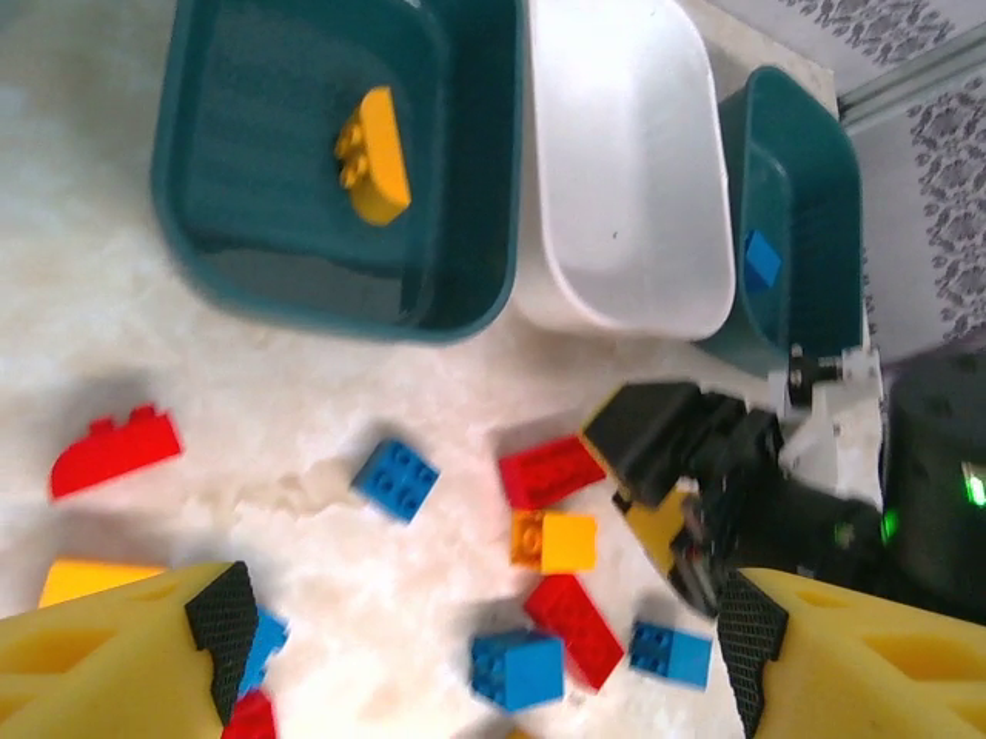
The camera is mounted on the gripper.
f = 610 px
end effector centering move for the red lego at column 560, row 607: right by 1.7 in and down by 7.9 in
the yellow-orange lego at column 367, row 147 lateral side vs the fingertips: left
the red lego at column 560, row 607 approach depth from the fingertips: 7.2 in
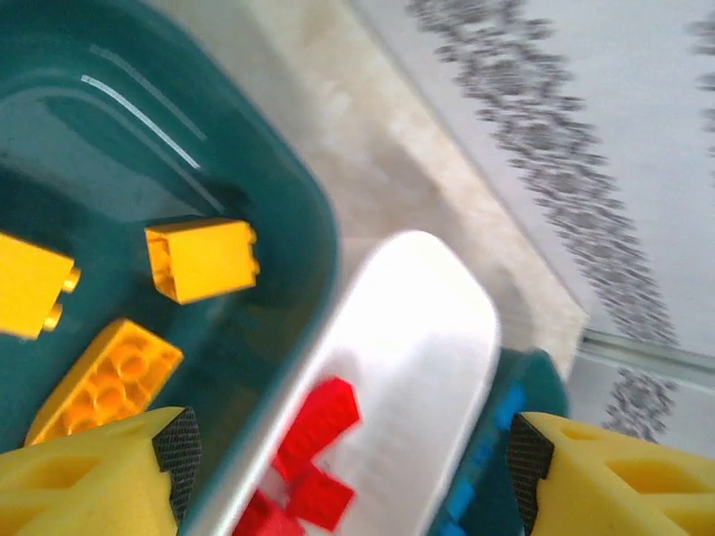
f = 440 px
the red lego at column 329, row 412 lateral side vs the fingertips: left
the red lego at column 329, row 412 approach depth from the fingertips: 5.6 in
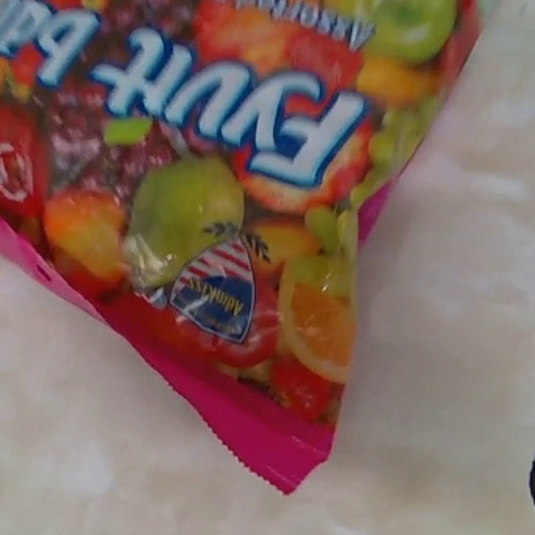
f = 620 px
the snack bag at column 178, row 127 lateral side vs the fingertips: left
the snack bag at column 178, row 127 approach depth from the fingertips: 4.6 in
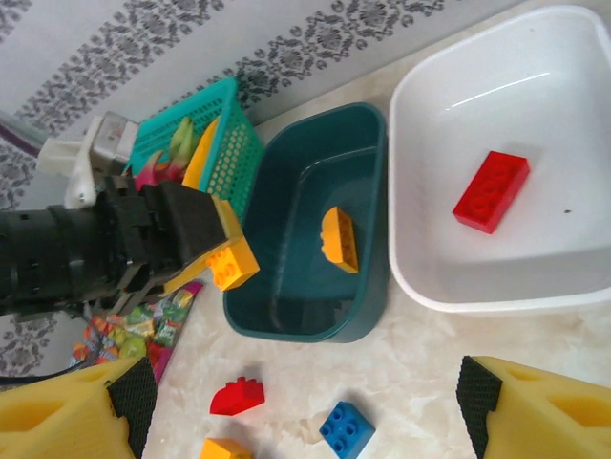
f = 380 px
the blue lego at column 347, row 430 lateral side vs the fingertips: right
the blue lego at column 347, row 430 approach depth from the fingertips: 5.1 in
